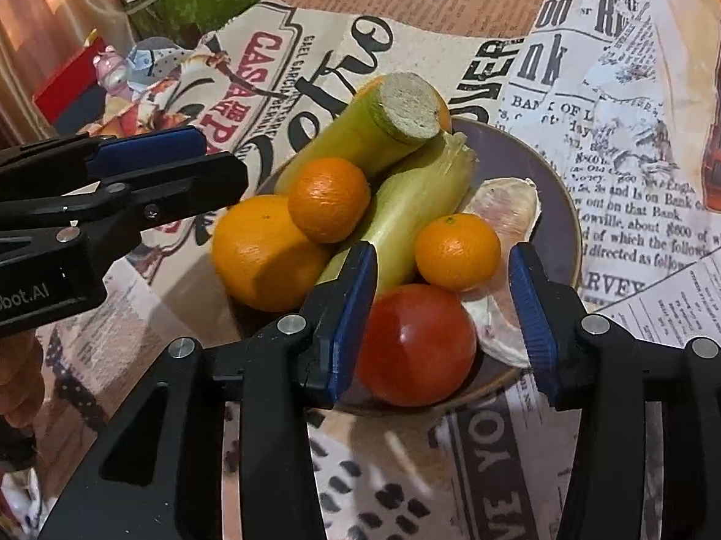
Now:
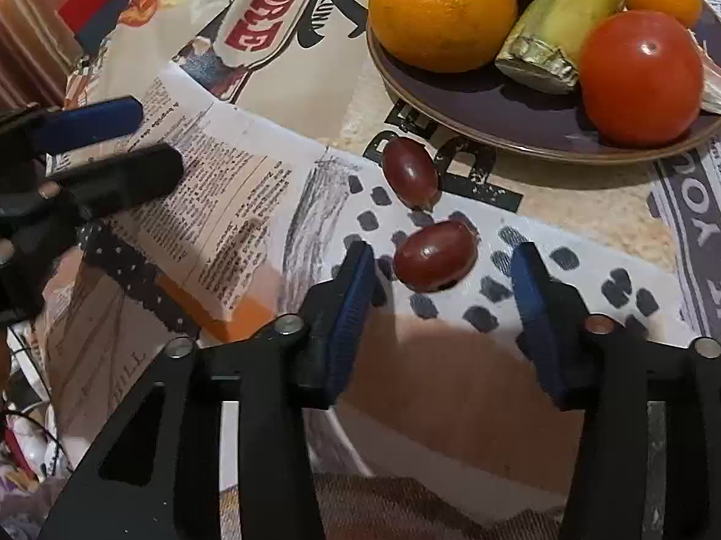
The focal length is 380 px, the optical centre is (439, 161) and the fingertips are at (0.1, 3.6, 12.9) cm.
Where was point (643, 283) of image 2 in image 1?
[415, 495]
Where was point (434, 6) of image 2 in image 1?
[249, 269]
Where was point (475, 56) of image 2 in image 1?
[286, 304]
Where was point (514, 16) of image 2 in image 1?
[317, 271]
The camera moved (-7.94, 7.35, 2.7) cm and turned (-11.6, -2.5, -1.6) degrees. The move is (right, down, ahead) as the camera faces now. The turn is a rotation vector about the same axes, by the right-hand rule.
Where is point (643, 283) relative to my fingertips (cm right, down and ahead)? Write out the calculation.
Same point in image 1: (415, 495)
Lens distortion: too large to triangulate
Depth ~ 11.3 cm
Right of the camera ~ 7.1 cm
Down from the camera ~ 4.2 cm
Offset = (right, down, depth) - fingertips = (7.1, 4.2, 11.3) - (0.1, 3.6, 12.9) = (7.0, 0.6, -1.6) cm
Is that point where the fingertips would close? no
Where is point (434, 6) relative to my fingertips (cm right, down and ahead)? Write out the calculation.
Same point in image 1: (249, 269)
Lens distortion: too large to triangulate
Depth ~ 13.3 cm
Right of the camera ~ -0.2 cm
Down from the camera ~ -5.8 cm
Offset = (right, down, depth) - fingertips = (-0.2, -5.8, 13.3) - (0.1, 3.6, 12.9) = (-0.3, -9.4, 0.4) cm
Is that point where the fingertips would close? no
